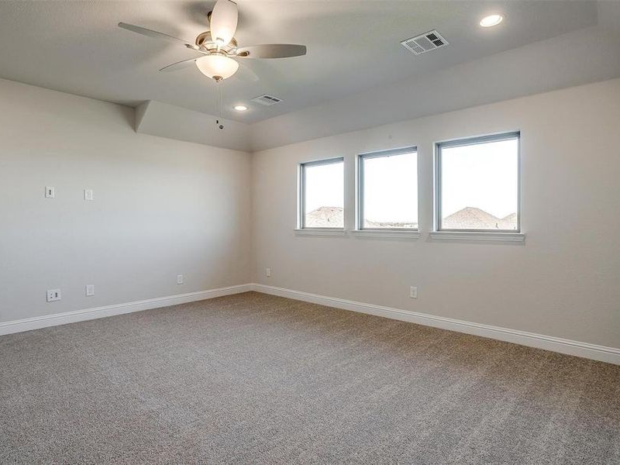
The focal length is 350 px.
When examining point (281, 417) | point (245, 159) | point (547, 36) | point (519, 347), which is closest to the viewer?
point (281, 417)

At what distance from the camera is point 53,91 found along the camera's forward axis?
4.04 metres

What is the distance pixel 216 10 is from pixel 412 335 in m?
3.37

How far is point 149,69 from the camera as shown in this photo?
3454 millimetres

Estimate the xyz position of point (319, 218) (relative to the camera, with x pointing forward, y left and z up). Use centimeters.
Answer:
(541, -15, 22)

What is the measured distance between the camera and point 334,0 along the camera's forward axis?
7.73 ft

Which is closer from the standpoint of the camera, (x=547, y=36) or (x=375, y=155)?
(x=547, y=36)

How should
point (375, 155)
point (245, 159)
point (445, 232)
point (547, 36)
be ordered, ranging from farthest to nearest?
point (245, 159) > point (375, 155) > point (445, 232) > point (547, 36)

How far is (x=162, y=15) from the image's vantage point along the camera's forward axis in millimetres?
2531

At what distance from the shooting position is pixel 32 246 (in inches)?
154

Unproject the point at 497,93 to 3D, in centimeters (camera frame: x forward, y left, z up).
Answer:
(349, -184, 136)

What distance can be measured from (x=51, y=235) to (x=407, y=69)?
4.27 metres

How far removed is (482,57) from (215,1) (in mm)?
2321

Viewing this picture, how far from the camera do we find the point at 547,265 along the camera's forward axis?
10.9 feet

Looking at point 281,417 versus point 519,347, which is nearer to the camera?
point 281,417

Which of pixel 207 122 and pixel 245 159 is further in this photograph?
pixel 245 159

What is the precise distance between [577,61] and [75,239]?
539cm

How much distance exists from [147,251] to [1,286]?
1572 millimetres

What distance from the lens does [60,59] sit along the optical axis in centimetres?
322

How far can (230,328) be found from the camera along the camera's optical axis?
397cm

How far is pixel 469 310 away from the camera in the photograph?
12.5 feet

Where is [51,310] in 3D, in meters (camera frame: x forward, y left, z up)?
(4.06, 2.98, -0.90)

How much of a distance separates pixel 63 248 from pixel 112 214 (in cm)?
69
